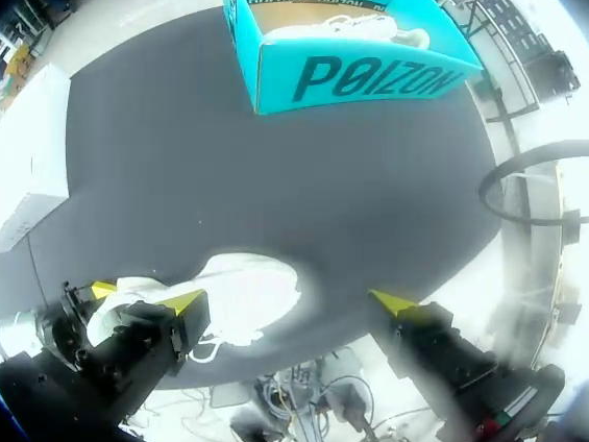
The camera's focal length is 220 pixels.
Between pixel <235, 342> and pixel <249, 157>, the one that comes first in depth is pixel <235, 342>.
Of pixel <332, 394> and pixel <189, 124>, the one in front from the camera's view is pixel <189, 124>.
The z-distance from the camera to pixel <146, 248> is twenty-seven centimetres.
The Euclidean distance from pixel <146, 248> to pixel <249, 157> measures twenty centimetres.
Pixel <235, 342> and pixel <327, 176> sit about twenty-six centimetres from each other.
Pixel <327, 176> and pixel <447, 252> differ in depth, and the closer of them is pixel <327, 176>.
